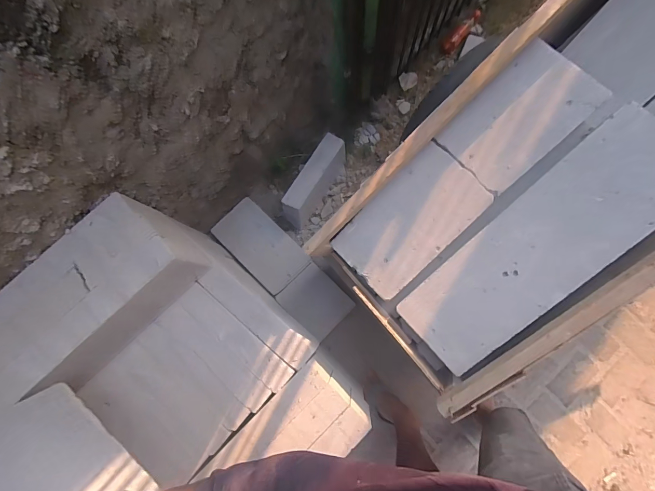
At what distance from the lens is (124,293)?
709mm

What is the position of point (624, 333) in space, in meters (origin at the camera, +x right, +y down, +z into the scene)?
(1.056, 0.315, 1.163)

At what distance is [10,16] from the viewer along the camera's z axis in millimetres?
404

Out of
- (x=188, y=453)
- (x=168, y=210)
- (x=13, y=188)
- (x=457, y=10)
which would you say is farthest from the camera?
(x=457, y=10)

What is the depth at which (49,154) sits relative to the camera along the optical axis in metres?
0.568

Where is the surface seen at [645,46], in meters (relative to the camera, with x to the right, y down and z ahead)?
(0.624, -0.390, 0.641)

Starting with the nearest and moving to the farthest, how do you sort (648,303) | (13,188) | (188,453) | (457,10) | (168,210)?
(13,188) < (188,453) < (168,210) < (457,10) < (648,303)

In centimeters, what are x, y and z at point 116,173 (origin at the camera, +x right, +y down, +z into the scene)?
(-46.0, -15.7, 71.3)

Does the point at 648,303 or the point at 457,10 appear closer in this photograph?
the point at 457,10

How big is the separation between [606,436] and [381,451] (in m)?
0.772

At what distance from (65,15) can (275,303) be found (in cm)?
93.1

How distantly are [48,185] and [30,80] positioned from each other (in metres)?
0.211

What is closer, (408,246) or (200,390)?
(408,246)

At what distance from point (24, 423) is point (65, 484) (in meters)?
0.206

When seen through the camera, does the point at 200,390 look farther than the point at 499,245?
Yes

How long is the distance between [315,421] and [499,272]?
1.828 ft

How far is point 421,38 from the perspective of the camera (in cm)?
101.4

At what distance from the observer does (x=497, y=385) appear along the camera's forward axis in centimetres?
62.1

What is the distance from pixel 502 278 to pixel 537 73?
0.403 m

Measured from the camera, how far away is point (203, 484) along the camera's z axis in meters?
0.433

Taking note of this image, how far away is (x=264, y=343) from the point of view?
864 millimetres

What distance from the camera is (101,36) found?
1.617 ft

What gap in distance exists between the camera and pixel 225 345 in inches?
34.26
